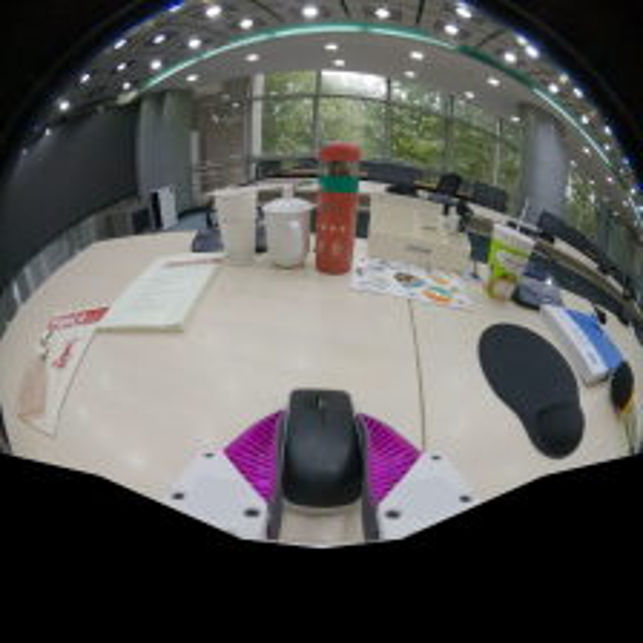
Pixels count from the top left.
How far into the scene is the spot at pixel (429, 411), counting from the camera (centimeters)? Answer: Approx. 21.1 cm
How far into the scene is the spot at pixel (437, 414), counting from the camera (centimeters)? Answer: Approx. 20.8 cm
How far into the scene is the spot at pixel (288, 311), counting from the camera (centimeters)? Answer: Approx. 33.5 cm
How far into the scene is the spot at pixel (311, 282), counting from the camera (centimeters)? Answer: Approx. 40.2 cm
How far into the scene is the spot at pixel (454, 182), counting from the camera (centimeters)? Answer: Approx. 222.3 cm
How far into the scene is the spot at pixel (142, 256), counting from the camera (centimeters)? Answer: Approx. 52.6 cm
